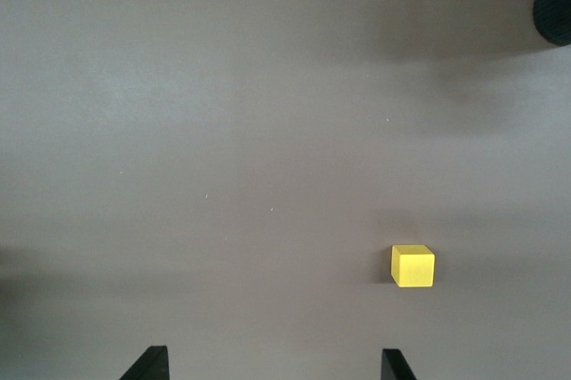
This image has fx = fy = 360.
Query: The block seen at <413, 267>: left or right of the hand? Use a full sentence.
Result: Relative to my fingers, the block seen at <413, 267> is on my right.
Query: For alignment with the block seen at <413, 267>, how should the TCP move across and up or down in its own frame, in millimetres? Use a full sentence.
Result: The sideways and vertical offset from the gripper's axis to the block seen at <413, 267> is 170 millimetres right and 39 millimetres down.
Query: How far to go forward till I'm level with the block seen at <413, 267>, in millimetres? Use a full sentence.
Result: In the pointing direction, the distance still to close between the jaws and the block seen at <413, 267> is 345 millimetres.
